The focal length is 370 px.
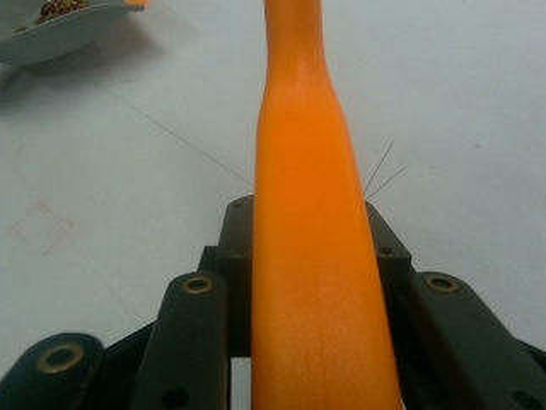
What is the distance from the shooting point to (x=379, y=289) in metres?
0.072

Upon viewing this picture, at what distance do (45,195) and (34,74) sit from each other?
7.02 inches

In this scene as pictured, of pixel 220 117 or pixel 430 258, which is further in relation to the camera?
pixel 220 117

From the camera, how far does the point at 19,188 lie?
25.5cm

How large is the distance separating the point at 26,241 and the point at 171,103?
0.436ft

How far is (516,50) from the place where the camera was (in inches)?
8.58

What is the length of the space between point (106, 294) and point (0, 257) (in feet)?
0.291

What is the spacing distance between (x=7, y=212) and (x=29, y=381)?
23.9 cm

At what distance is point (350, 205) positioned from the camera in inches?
3.15

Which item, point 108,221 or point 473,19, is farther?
point 473,19

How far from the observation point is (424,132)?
0.654 feet

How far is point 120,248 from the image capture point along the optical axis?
0.664 ft

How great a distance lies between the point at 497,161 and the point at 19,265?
0.265 metres

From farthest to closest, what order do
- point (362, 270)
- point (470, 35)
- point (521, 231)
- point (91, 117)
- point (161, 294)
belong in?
point (91, 117) → point (470, 35) → point (161, 294) → point (521, 231) → point (362, 270)

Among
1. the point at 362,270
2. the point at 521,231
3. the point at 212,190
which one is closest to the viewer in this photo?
the point at 362,270

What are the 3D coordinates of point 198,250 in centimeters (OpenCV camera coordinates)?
(-3.8, 2.3, 19.0)

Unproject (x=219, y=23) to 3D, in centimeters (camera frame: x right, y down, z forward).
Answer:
(-4.7, -15.9, 32.3)

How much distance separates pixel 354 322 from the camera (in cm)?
6.6

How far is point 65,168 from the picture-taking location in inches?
10.07

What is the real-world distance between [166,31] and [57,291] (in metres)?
0.251

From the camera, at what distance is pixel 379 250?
8.3cm

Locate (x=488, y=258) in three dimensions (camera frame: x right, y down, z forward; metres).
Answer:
(0.089, 0.022, 0.154)

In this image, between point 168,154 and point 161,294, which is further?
point 168,154
